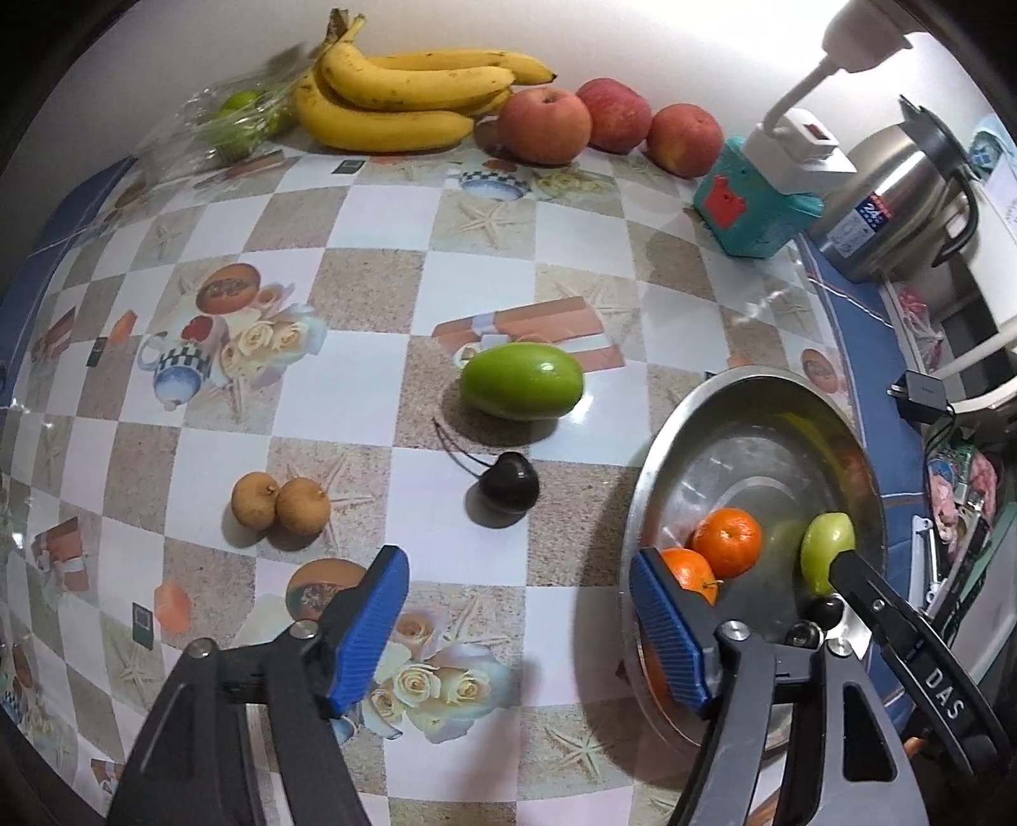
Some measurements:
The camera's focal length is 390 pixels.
Question: Could you tell me how long the green fruit seen at <520, 380> is in the real world in inches? No need to be exact. Don't use digits.
Answer: Two inches.

Question: 2.4 inches wide hole, the green fruit seen at <520, 380> pass or not
Answer: Yes.

Question: Compute the depth of the green fruit seen at <520, 380> in camera coordinates. Report lengths in inches. No need to be exact. Don't use digits.
Answer: Seven inches.

Question: Measure the straight-line distance from the steel bowl seen at <754, 440> to the green fruit seen at <520, 380>. Report lengths in inches. No need to be exact. Don't use digits.
Answer: Six inches.

